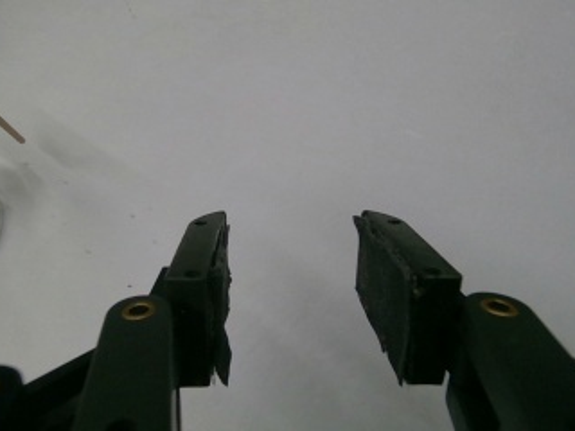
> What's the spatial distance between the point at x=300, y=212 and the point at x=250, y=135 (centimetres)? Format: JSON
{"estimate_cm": 6.0}
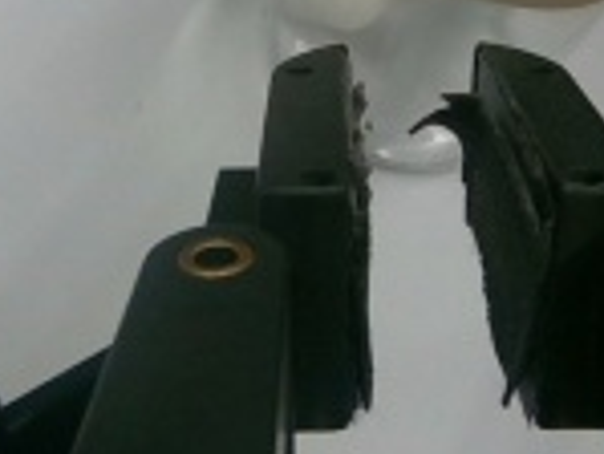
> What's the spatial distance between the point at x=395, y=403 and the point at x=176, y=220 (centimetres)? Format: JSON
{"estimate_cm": 7.0}
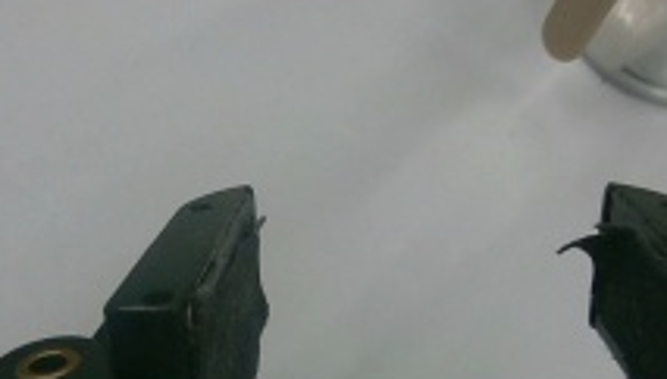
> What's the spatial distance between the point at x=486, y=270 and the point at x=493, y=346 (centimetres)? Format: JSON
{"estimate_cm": 2.5}
